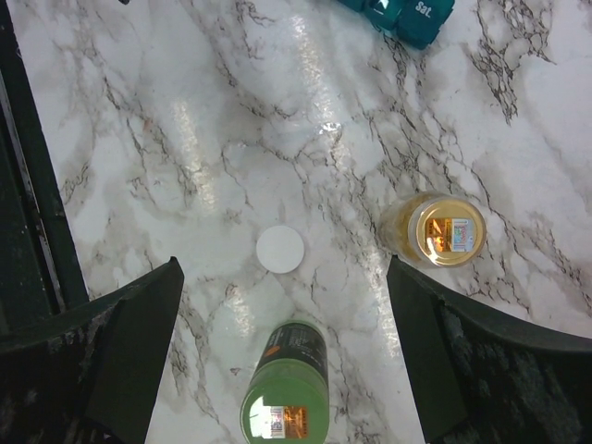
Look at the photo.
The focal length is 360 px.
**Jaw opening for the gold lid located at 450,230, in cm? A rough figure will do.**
The physical width of the gold lid located at 450,230 comes out to 4 centimeters.

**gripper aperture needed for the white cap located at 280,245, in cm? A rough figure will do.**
The physical width of the white cap located at 280,245 comes out to 4 centimeters.

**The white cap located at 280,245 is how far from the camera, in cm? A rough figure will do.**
The white cap located at 280,245 has a depth from the camera of 29 centimeters.

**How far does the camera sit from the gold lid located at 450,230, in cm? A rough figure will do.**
From where the picture was taken, the gold lid located at 450,230 is about 20 centimeters away.

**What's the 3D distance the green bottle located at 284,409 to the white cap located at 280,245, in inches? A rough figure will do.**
The green bottle located at 284,409 and the white cap located at 280,245 are 5 inches apart.

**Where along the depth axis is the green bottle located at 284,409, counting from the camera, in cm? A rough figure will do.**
In this image, the depth of the green bottle located at 284,409 is roughly 20 centimeters.

